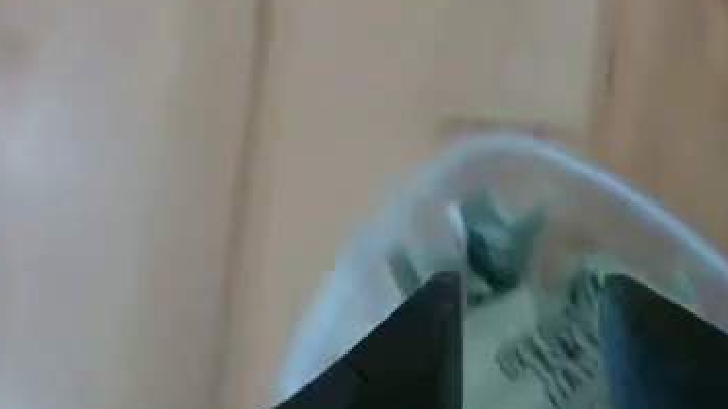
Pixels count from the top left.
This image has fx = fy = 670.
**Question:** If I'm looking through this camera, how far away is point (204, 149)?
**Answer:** 211 millimetres

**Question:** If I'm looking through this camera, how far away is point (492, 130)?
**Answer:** 181 millimetres

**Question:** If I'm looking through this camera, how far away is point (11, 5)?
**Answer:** 241 millimetres

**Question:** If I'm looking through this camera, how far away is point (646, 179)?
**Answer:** 166 millimetres

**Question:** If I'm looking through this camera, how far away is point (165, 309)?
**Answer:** 212 millimetres

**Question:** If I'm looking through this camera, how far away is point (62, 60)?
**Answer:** 232 millimetres

